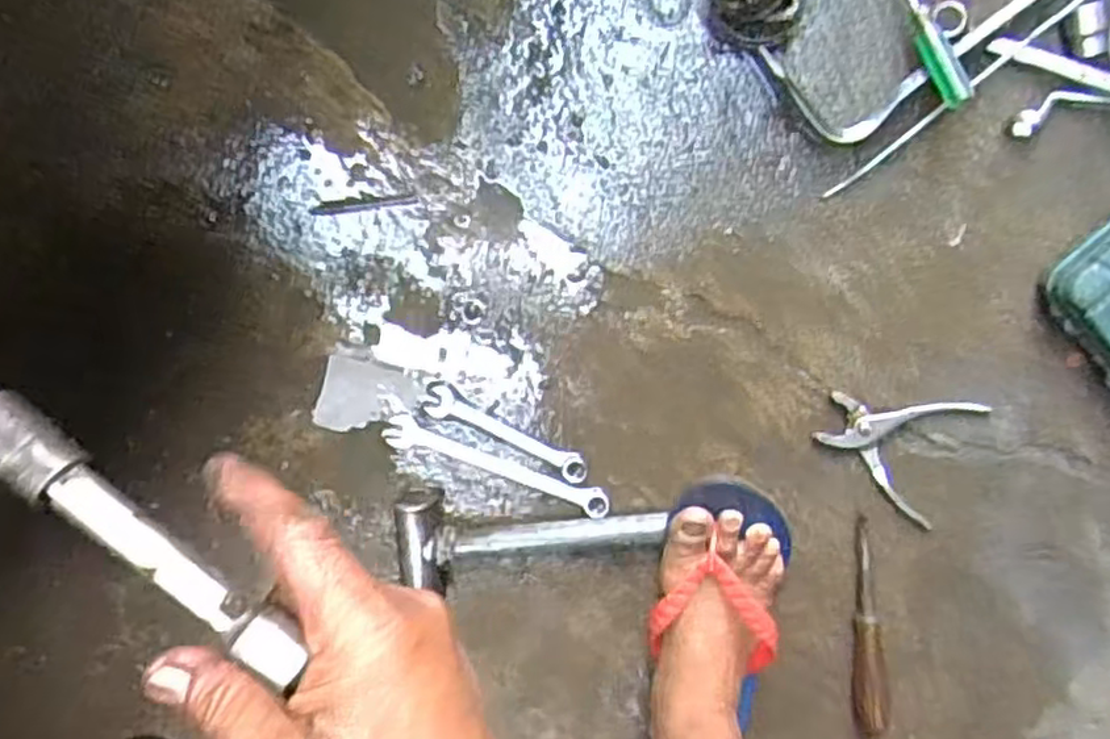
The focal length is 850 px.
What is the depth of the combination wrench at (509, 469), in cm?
72.3
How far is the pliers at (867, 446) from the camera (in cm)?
72.4
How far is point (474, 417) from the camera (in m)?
0.72
